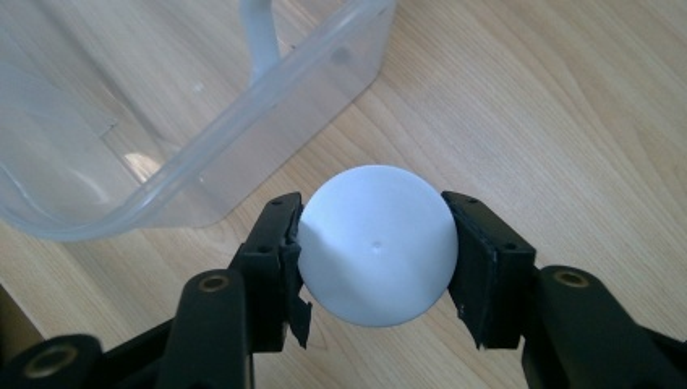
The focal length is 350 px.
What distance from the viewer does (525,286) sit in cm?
7.0

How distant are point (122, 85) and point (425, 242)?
0.756 feet

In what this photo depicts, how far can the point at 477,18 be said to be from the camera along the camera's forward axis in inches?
9.10

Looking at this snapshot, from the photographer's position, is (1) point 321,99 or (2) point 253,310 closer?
(2) point 253,310

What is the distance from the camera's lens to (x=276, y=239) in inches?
3.04

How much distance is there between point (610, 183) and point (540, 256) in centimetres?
6.5

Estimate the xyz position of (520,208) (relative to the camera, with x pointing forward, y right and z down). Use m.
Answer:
(0.217, 0.110, 0.009)

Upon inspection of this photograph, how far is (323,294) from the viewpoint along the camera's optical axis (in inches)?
3.28

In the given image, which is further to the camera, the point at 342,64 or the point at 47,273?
the point at 47,273

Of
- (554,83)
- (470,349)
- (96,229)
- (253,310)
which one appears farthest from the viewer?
(554,83)

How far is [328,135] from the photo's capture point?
221mm

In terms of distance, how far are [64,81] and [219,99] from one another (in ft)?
0.339

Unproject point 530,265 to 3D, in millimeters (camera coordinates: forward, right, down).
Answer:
(69, 37, 14)

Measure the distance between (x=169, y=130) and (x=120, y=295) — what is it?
0.343ft

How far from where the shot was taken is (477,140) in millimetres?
222

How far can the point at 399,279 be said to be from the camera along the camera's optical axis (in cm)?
8.3

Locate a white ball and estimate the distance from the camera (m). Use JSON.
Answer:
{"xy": [373, 245], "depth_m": 0.083}

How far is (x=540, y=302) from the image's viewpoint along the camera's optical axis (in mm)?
63
